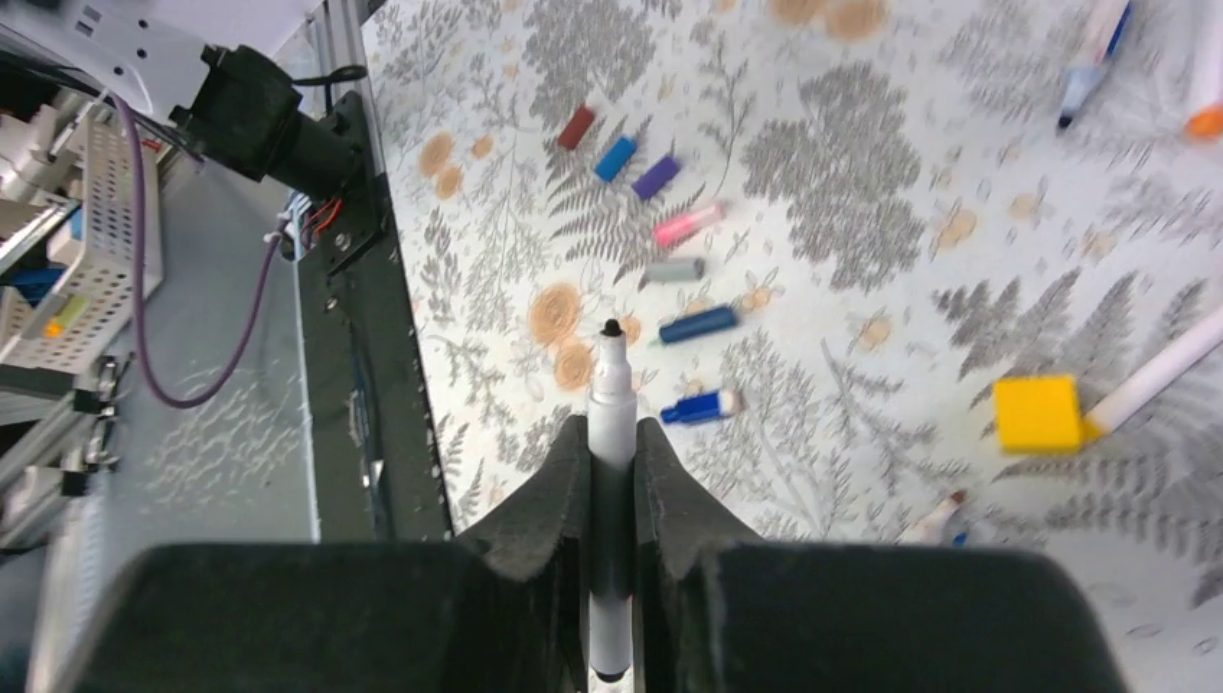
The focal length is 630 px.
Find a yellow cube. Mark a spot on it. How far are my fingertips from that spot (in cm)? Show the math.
Where the fingertips would meet: at (614, 430), depth: about 14.9 cm
Yellow cube: at (1033, 400), depth: about 22.5 cm
Ahead = object depth - fingertip depth = 22.5 - 14.9 = 7.6 cm
Right of the fingertips: about 15.2 cm
Down from the fingertips: about -0.1 cm
Distance = sqrt(ahead^2 + right^2 + down^2) = sqrt(7.6^2 + 15.2^2 + (-0.1)^2) = 17.0 cm
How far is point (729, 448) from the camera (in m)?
0.31
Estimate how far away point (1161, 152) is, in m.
0.25
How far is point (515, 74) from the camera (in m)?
0.49
